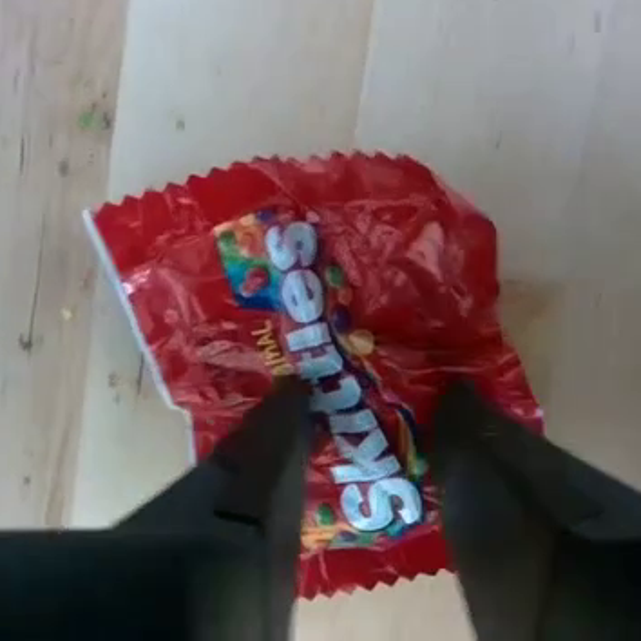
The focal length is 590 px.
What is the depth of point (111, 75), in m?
0.080
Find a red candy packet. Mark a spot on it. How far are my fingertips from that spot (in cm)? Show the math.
Where the fingertips would meet: pixel (384, 412), depth ≈ 10.9 cm
Red candy packet: pixel (303, 268), depth ≈ 8.1 cm
Forward = object depth − fingertip depth = 8.1 − 10.9 = -2.8 cm
Right of the fingertips ≈ -1.4 cm
Down from the fingertips ≈ -2.4 cm
Distance = √(forward² + right² + down²) = √((-2.8)² + (-1.4)² + (-2.4)²) = 3.9 cm
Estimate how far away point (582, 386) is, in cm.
8.5
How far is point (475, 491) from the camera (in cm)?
7.9
